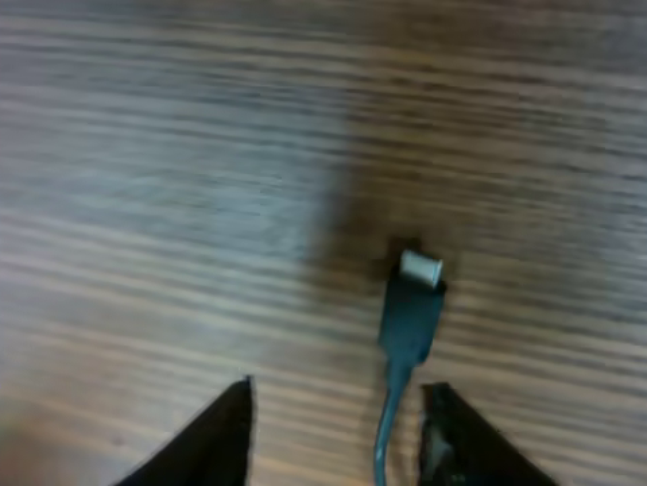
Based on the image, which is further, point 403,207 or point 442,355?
point 442,355

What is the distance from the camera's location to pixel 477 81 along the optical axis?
2.80 inches

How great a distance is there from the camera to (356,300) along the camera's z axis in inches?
4.17

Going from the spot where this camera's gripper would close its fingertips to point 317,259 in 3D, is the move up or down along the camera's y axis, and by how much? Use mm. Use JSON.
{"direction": "up", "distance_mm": 31}

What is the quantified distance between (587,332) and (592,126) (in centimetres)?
4.9

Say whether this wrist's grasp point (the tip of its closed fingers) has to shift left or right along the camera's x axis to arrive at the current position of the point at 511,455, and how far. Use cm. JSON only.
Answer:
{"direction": "right", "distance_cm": 2.3}

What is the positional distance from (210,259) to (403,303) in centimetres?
4.8

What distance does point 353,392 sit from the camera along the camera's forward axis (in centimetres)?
12.8

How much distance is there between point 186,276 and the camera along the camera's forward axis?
0.115 meters

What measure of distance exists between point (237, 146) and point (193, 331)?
6.3 cm

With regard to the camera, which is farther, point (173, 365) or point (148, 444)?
point (148, 444)

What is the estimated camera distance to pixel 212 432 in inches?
2.71

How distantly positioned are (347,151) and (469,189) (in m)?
0.025

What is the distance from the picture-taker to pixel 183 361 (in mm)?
138

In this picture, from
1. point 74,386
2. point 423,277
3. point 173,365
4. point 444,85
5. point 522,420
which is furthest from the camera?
point 74,386

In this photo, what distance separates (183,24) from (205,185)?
32 millimetres

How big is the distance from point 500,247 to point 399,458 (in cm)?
8.8

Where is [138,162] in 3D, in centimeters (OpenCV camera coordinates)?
(-4.1, -1.8, 9.8)

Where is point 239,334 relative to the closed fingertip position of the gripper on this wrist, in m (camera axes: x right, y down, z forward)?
(-0.028, -0.009, 0.029)

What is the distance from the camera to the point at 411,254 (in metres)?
0.093

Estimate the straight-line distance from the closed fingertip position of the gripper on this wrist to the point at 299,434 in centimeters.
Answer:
6.2

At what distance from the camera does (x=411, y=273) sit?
0.094 metres

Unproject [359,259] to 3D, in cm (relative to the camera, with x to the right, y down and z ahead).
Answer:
(0.8, 0.4, 9.9)

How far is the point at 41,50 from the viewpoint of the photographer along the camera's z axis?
8.7cm

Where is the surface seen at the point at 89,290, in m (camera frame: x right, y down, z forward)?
(-0.067, 0.014, 0.129)

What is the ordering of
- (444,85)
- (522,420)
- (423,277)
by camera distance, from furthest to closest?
(522,420), (423,277), (444,85)

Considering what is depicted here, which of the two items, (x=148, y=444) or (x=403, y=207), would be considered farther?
(x=148, y=444)
